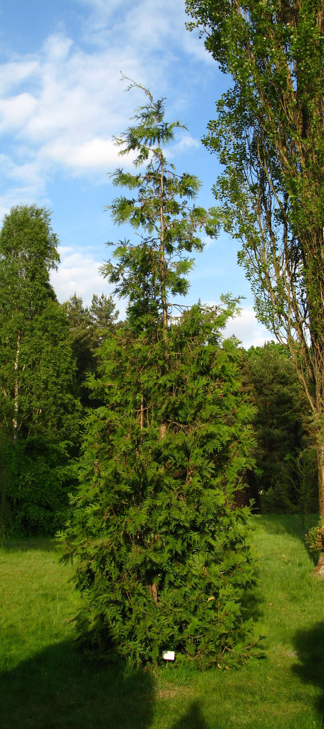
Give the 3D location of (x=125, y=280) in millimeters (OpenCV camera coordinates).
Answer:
(-463, -1064, 6145)

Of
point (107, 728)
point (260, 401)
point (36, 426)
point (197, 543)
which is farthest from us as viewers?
point (260, 401)

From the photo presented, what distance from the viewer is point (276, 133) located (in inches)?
379

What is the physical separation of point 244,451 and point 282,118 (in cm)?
718

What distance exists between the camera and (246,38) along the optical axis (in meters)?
9.66

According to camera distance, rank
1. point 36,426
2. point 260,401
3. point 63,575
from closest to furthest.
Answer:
1. point 63,575
2. point 36,426
3. point 260,401

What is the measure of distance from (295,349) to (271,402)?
15.4m

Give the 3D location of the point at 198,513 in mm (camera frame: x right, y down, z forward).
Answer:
(376, 1544, 5047)

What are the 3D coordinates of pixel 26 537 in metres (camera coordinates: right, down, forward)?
(-3.91, 4.98, 14.02)

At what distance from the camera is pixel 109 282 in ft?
20.3

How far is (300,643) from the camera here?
5645mm

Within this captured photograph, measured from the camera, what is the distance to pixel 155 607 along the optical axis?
5.00m

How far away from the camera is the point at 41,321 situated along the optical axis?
64.2 ft

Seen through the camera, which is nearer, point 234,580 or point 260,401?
point 234,580

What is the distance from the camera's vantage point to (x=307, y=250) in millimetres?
9305

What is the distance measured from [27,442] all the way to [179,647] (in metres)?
10.4

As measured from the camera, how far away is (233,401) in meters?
5.48

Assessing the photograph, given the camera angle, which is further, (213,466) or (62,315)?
(62,315)

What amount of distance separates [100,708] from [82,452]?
2.91 metres

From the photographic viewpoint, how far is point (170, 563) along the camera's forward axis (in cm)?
512

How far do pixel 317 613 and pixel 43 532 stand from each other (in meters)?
9.50

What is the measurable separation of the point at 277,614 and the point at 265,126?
8.77 metres

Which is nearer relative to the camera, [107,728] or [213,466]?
[107,728]
